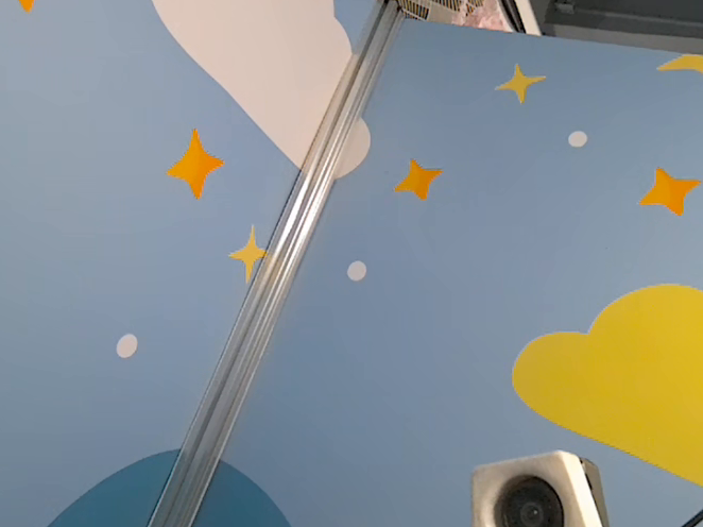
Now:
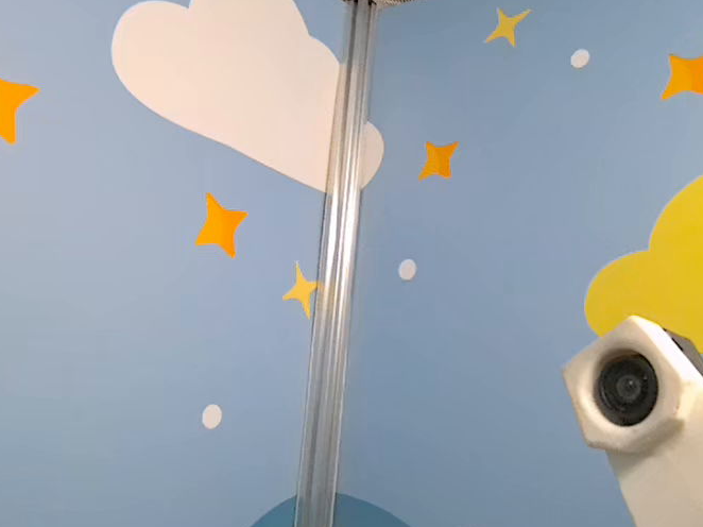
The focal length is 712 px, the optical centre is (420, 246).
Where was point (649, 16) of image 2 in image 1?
[649, 125]
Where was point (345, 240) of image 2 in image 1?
[305, 221]
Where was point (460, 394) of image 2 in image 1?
[370, 406]
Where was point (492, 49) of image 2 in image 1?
[499, 97]
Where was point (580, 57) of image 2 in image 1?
[578, 138]
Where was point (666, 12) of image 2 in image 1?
[665, 128]
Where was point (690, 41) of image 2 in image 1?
[678, 163]
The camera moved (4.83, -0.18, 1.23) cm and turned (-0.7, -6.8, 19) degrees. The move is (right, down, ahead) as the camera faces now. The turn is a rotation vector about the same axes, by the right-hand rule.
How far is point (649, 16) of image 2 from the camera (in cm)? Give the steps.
In image 1: (649, 125)
Lens distortion: small, but non-square pixels can throw off triangulation
Estimated depth ≈ 74.6 cm
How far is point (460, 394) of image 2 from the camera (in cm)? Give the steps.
In image 1: (370, 406)
Lens distortion: small, but non-square pixels can throw off triangulation
Estimated depth ≈ 78.6 cm
